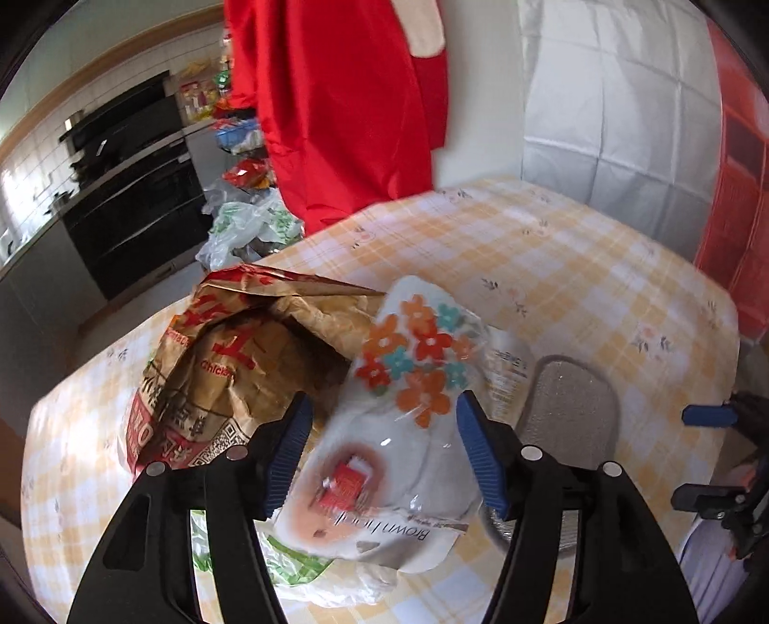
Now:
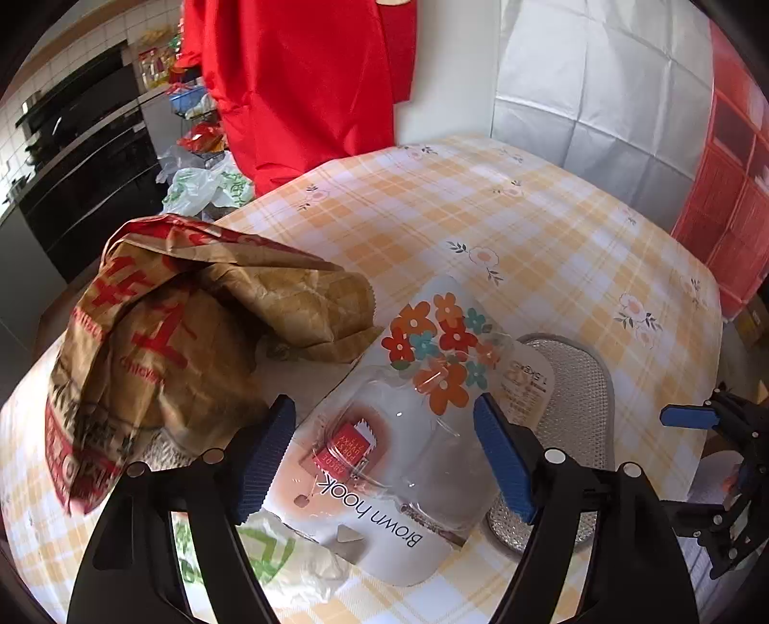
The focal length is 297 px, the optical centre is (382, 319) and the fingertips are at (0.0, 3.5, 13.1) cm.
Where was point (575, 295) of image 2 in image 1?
[594, 324]
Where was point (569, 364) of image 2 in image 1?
[581, 385]
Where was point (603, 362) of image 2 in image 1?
[615, 383]
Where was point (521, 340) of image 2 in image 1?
[539, 362]
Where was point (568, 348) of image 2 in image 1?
[582, 371]
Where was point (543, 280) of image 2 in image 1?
[565, 311]
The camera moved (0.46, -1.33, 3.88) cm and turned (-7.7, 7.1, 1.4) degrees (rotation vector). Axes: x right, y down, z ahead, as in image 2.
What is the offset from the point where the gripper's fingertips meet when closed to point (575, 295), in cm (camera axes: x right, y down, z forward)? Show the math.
Match in image 1: (594, 324)
Lens distortion: too large to triangulate
Depth by eye: about 24.1 cm
Right of the camera: about 18.5 cm
Down from the camera: about -2.2 cm
Offset = (right, down, depth) - fingertips = (18.5, -2.2, 24.1) - (0.0, 3.5, 13.1) = (18.5, -5.7, 11.0) cm
Between the fingers? no
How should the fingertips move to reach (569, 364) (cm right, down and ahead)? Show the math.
Match in image 1: (581, 385)
Lens distortion: too large to triangulate
Depth by eye: about 17.7 cm
Right of the camera: about 13.1 cm
Down from the camera: about 3.2 cm
Offset = (right, down, depth) - fingertips = (13.1, 3.2, 17.7) - (0.0, 3.5, 13.1) = (13.1, -0.3, 4.6) cm
Between the fingers? no
